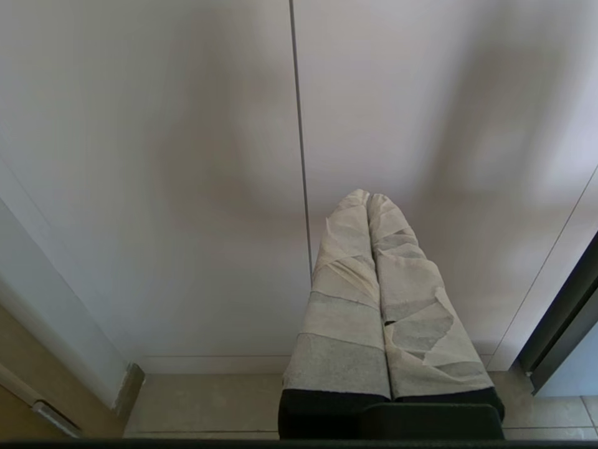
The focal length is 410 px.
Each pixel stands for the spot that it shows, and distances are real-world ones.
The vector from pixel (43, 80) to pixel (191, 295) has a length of 18 in.
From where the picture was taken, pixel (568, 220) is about 27 in away.
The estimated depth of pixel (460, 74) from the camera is 20 in.
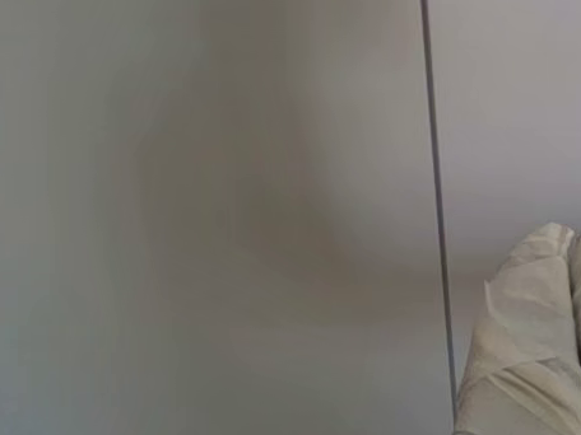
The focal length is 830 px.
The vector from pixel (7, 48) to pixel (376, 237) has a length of 11 in.
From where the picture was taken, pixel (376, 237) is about 26 in away.
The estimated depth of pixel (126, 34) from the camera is 23 in.
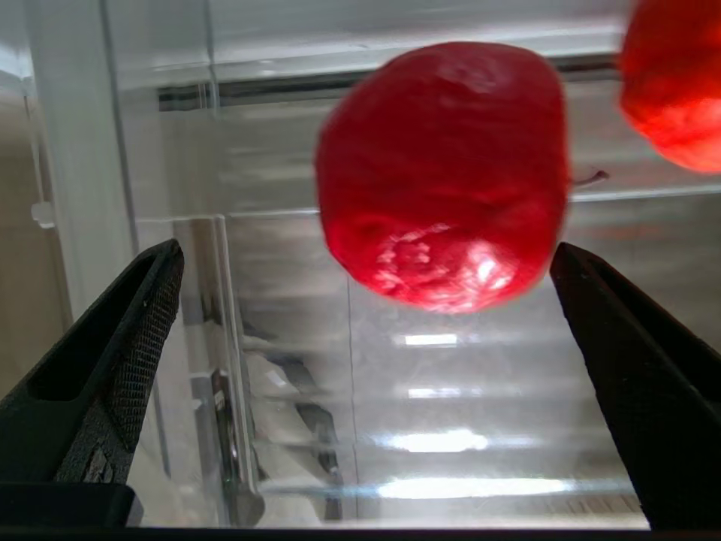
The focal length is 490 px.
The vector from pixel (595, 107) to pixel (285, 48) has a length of 6 in.
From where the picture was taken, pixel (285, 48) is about 8 in away.
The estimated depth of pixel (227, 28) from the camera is 8 in.
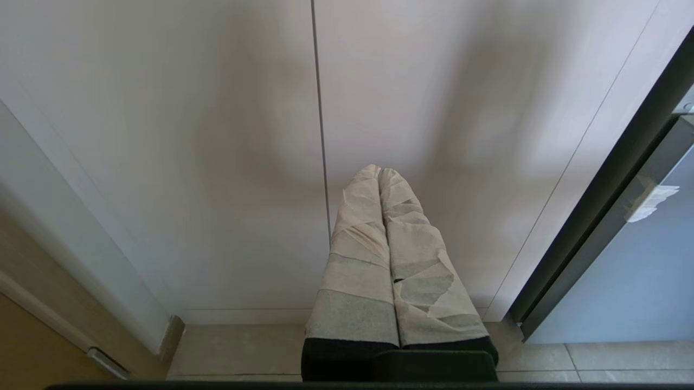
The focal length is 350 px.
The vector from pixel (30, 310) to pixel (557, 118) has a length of 37 in.
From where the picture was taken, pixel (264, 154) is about 25 in away.
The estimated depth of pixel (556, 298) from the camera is 35 in.
